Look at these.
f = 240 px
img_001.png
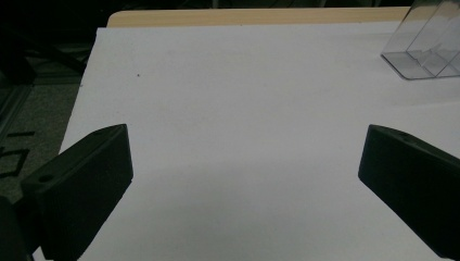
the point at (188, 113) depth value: 238 millimeters
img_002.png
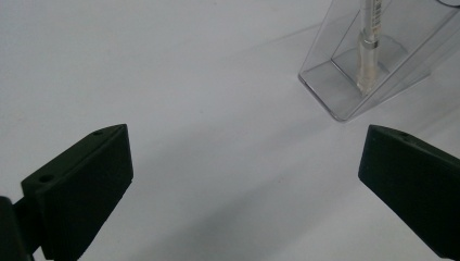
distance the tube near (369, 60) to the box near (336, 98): 58 millimeters
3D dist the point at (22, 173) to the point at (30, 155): 13 millimeters
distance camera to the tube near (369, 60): 149 millimeters
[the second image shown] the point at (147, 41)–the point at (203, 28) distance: 55 millimeters
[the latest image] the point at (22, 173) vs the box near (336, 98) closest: The point at (22, 173)
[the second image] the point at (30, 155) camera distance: 165 millimeters
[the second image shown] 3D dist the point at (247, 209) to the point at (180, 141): 68 millimeters
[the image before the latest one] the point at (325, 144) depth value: 226 millimeters
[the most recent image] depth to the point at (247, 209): 157 millimeters
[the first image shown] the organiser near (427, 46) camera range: 295 millimeters
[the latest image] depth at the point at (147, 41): 224 millimeters
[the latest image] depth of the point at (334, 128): 191 millimeters
